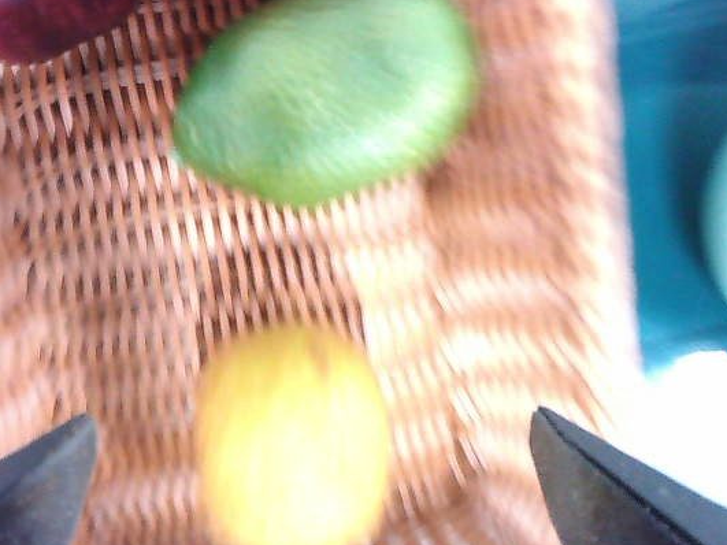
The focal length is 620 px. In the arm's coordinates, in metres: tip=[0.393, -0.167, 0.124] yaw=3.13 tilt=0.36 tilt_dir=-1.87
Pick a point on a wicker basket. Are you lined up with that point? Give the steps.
Wicker basket: at (60, 274)
Where the gripper would land: (303, 390)
Error right in the picture ≈ -0.073 m
Error up in the picture ≈ 0.031 m
Picture right, in the arm's axes = (cos(yaw), sin(yaw)) = (cos(3.13), sin(3.13)) = (-1.000, 0.012)
Picture up, in the arm's axes = (-sin(yaw), cos(yaw)) = (-0.012, -1.000)
Move = error right * picture right + error up * picture up = -0.073 * (-1.000, 0.012) + 0.031 * (-0.012, -1.000) = (0.073, -0.032) m
Goal = tip + move = (0.393, -0.167) + (0.073, -0.032) = (0.466, -0.199) m
Distance to move = sqrt(0.073^2 + (-0.032)^2) = 0.080 m
Lined up (within 0.02 m)? 0.080 >= 0.02, so no
